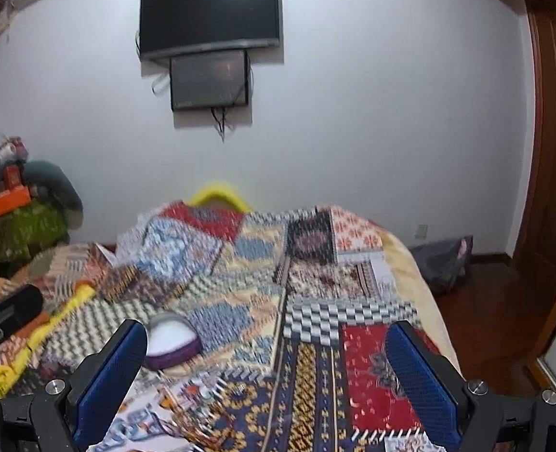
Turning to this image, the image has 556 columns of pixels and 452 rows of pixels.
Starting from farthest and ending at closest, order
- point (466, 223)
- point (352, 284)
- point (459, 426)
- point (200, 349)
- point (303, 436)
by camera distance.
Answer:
point (466, 223), point (352, 284), point (200, 349), point (303, 436), point (459, 426)

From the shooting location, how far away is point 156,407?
275mm

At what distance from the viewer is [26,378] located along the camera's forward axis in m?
0.332

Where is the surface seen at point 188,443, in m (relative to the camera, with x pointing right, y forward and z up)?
(-0.087, 0.229, -0.215)

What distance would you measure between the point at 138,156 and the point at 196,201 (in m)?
0.430

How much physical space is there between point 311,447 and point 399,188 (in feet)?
5.264

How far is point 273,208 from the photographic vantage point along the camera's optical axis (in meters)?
1.649

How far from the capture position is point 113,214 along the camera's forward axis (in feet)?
5.300

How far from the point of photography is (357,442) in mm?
230

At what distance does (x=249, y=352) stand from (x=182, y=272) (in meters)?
0.375

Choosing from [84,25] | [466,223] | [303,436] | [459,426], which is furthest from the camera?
[466,223]

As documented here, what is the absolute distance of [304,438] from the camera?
23.6 centimetres

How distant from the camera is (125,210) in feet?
5.286

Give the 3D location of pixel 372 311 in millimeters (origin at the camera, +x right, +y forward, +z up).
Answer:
(161, 473, -142)

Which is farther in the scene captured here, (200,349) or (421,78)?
(421,78)

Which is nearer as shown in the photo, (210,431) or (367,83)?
(210,431)

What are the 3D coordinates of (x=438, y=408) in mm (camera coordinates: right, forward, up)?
(52, 71, -56)

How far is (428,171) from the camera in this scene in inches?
62.44

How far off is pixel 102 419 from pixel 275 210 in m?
1.592

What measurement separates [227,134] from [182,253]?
0.942 meters

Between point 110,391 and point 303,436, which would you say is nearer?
point 110,391

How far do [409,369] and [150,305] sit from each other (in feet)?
1.797

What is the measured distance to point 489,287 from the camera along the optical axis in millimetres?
1563
